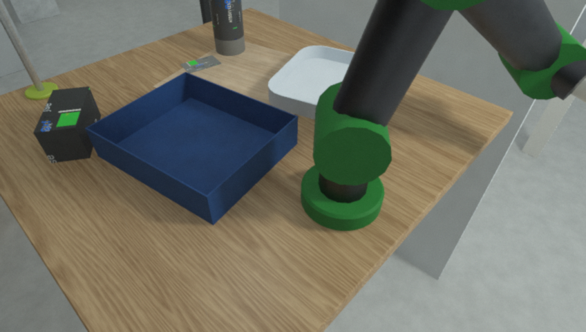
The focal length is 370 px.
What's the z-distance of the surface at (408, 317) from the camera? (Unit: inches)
About 52 in from the camera.

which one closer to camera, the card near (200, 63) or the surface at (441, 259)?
Going with the card near (200, 63).

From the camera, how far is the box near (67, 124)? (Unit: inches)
Close to 24 in.

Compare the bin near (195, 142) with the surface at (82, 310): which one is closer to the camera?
Looks like the surface at (82, 310).

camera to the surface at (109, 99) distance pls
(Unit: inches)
The camera is 31 in from the surface at (109, 99).

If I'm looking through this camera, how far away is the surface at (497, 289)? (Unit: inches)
The camera is 55 in from the surface at (497, 289).

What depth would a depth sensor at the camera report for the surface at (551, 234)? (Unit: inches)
63 in, roughly.

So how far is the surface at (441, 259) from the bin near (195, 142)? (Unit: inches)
That's roughly 41 in.

